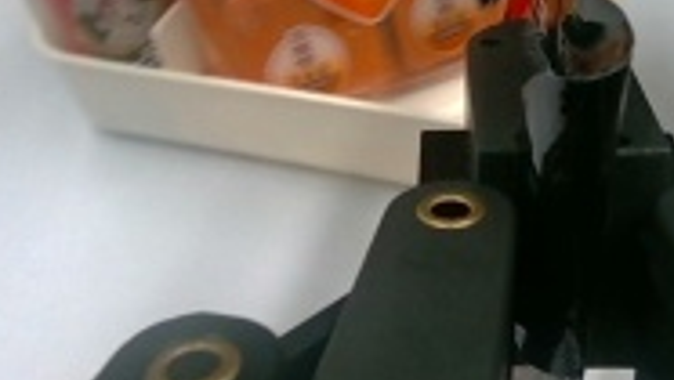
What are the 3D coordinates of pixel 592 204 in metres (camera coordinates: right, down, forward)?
(0.027, 0.002, 0.079)

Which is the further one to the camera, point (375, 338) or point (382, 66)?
point (382, 66)

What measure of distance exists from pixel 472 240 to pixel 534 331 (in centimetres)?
2.4

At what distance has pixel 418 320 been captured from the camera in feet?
0.210

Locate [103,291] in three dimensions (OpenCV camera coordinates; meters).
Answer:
(-0.082, 0.036, 0.307)

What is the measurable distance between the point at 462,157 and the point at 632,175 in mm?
23

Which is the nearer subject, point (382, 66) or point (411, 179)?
point (411, 179)

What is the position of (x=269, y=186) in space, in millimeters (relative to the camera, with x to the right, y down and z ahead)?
(-26, -2, 334)

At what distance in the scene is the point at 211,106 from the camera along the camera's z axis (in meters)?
0.312

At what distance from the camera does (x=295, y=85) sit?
12.79 inches

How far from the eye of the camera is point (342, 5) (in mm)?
318

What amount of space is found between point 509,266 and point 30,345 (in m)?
0.258

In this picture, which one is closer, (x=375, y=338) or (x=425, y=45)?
(x=375, y=338)

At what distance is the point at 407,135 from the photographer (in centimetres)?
28.7

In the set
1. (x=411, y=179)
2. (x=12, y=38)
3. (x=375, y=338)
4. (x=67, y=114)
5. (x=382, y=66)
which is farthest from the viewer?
(x=12, y=38)

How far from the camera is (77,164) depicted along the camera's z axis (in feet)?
1.155

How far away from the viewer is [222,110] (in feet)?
1.028

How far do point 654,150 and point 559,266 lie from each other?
0.016 meters

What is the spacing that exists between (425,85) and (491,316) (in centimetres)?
30.1

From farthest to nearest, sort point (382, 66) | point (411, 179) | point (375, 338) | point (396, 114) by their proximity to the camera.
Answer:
point (382, 66) → point (411, 179) → point (396, 114) → point (375, 338)

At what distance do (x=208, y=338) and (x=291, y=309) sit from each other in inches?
8.96

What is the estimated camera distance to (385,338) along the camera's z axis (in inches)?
2.46

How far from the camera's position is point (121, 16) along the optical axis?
0.321 m
